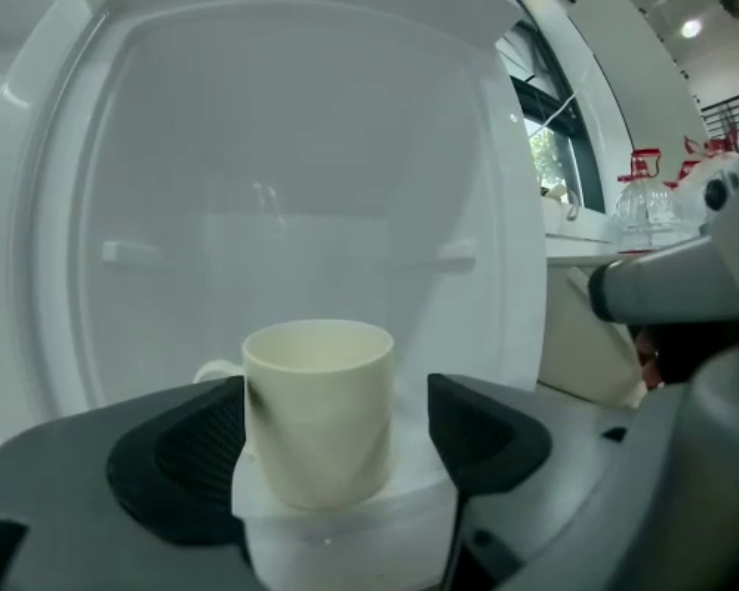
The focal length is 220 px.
closer to camera: the spot at pixel [501, 218] or the spot at pixel [400, 248]? spot at pixel [501, 218]
What distance is the spot at pixel [476, 169] from the camera at? Use mm. Number only. 122
What depth would a depth sensor at the camera report for the spot at pixel [482, 97]? Use mm. Number only. 106
depth check: the spot at pixel [498, 162] beyond the spot at pixel [316, 311]? No.
Distance of the spot at pixel [520, 375] from the lens? Use mm. Number only. 133
Please give distance of the spot at pixel [498, 162] from the spot at pixel [501, 218]. Use mm. Number only. 35
